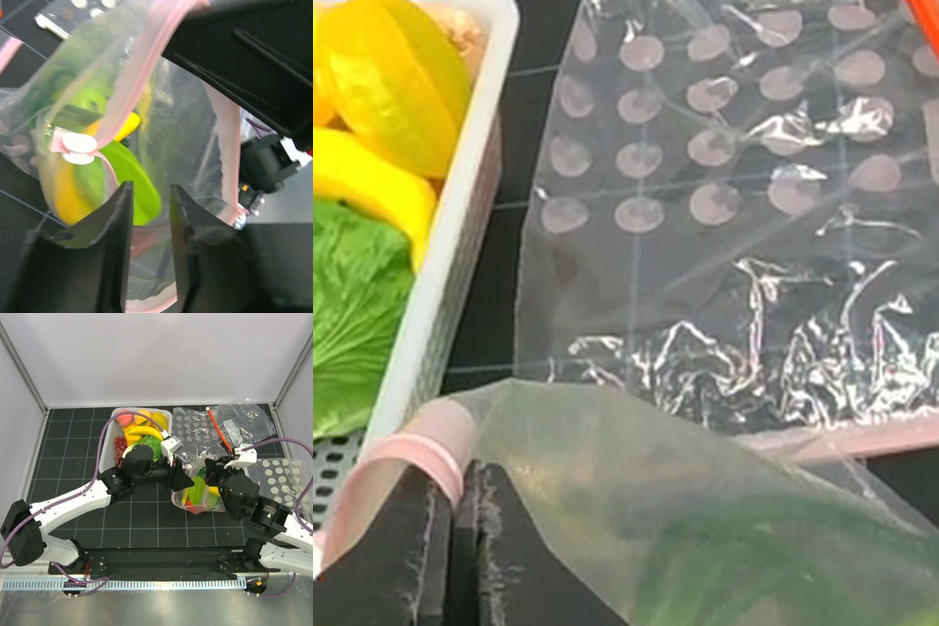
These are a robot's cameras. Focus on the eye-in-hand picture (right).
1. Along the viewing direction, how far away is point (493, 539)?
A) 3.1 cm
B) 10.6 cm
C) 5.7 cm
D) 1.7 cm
B)
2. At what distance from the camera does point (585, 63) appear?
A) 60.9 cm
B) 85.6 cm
A)
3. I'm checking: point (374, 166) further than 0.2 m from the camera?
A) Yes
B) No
A)
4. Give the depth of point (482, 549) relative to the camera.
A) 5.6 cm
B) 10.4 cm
B)
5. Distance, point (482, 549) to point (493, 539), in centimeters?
0.2 cm
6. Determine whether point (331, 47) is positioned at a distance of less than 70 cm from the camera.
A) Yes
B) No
A)
